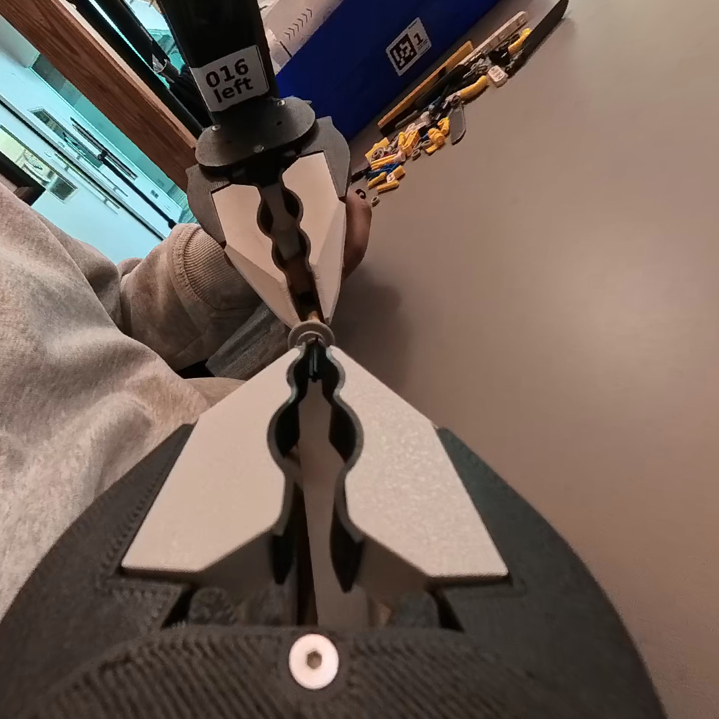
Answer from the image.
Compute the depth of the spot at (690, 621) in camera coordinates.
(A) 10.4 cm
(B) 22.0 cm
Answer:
(A) 10.4 cm
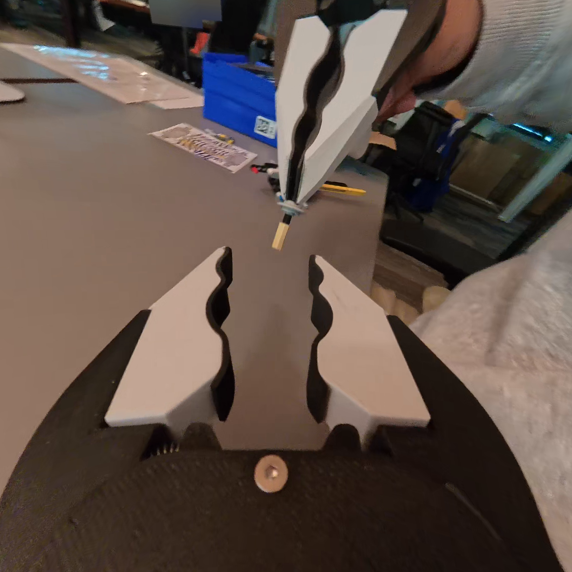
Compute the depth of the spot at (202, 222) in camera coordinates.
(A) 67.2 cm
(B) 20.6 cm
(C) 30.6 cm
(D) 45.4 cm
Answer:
(C) 30.6 cm
